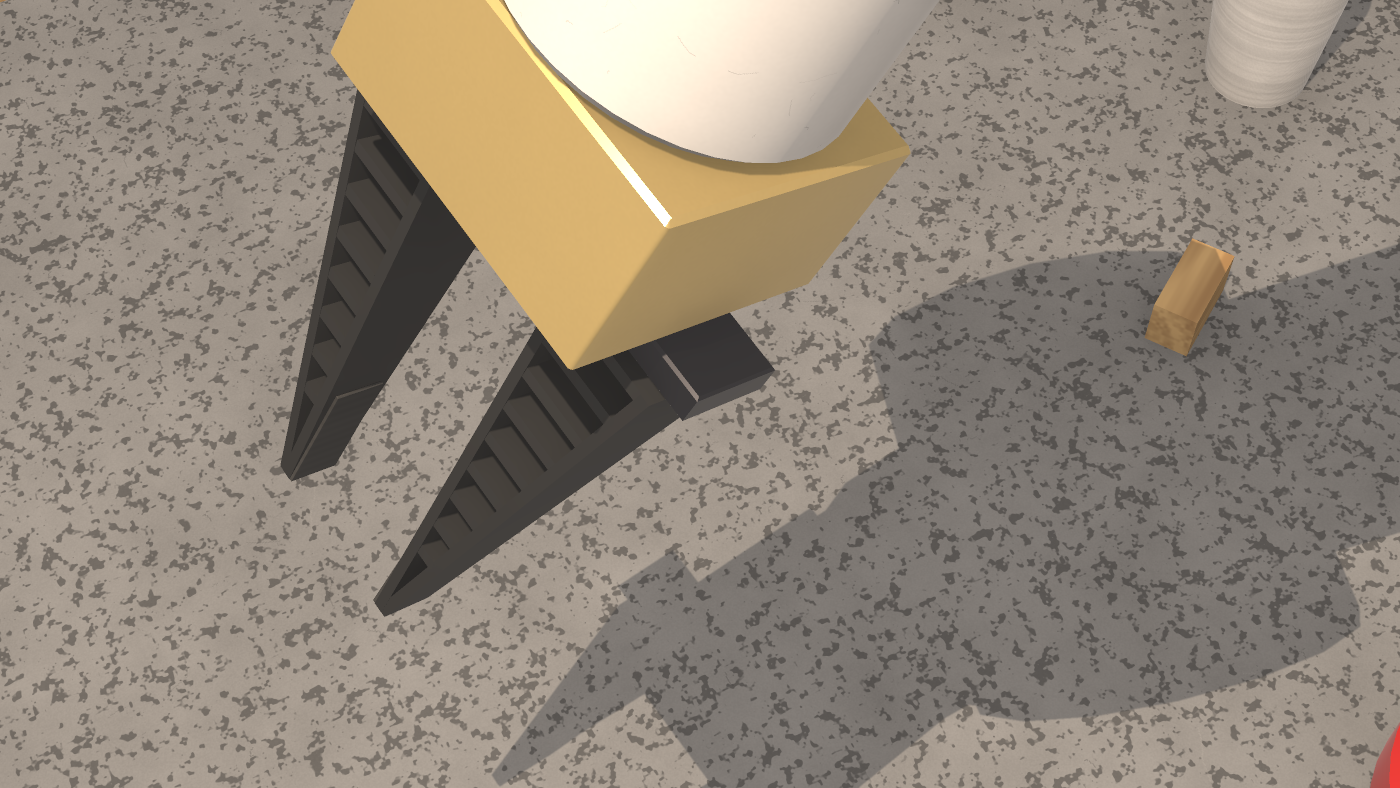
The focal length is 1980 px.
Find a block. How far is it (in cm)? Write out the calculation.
Pixel: (1189, 297)
Edge pixels: (1162, 345), (1215, 248)
Span in the image = sqrt((1215 - 1162)^2 + (345 - 248)^2) = 111 px
True span: about 4.7 cm
Depth = focal length * true span / span in the image = 1980 * 4.7 / 111 = 83.8 cm
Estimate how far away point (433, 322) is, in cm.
84.4
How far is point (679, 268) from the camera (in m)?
0.284
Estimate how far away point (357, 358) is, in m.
0.364
